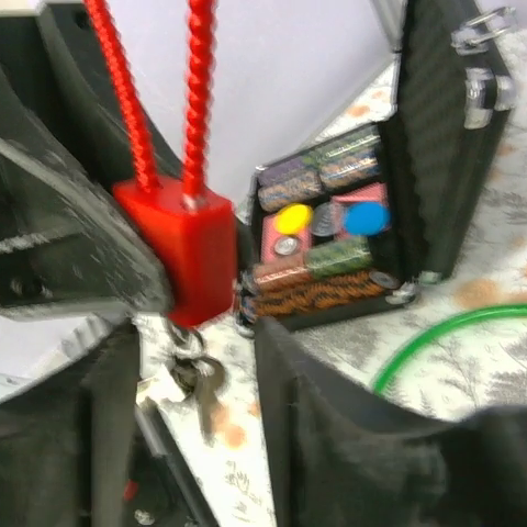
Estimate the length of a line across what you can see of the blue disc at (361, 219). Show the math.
Actual size ≈ 5.1 cm
Edges: (344, 219), (388, 219)
Size in the image = 388 - 344 = 44 px
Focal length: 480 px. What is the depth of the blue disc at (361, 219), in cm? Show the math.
Distance from the camera = focal length * actual size / size in the image = 480 * 5.1 / 44 = 55.6 cm
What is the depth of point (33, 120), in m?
0.139
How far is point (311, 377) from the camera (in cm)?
9.4
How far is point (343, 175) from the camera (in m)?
0.610
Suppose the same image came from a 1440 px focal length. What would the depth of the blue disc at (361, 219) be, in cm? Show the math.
Distance from the camera = focal length * actual size / size in the image = 1440 * 5.1 / 44 = 166.9 cm
